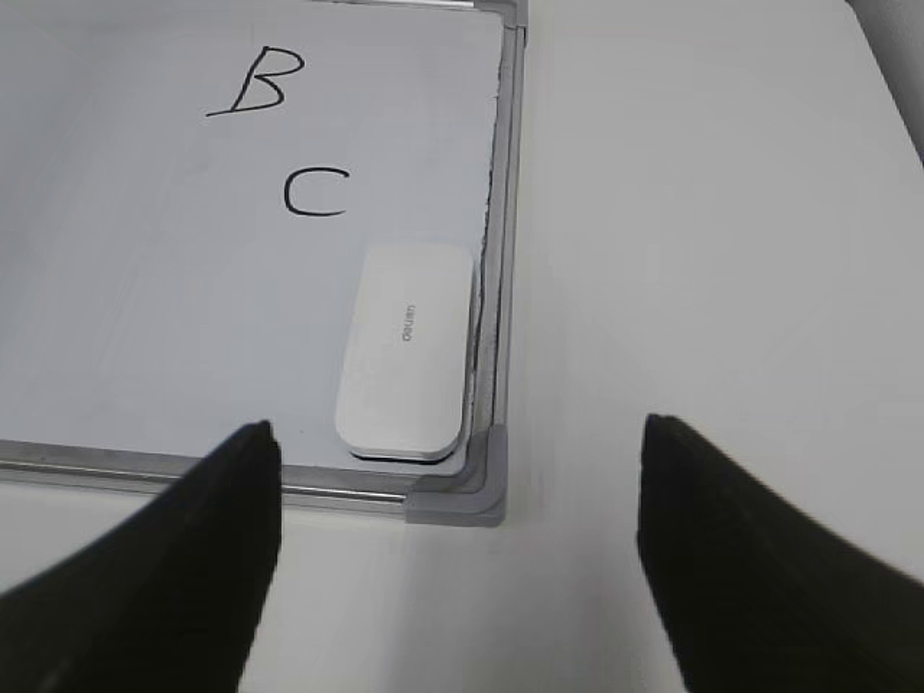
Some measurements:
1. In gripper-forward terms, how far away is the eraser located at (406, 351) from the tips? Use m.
Approx. 0.223 m.
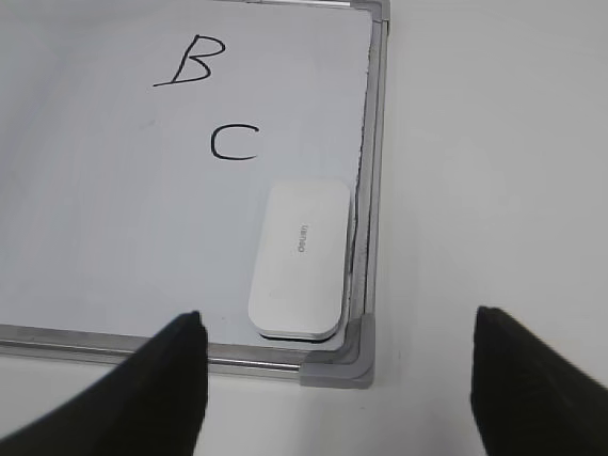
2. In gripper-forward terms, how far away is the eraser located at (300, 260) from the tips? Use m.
Approx. 0.226 m.
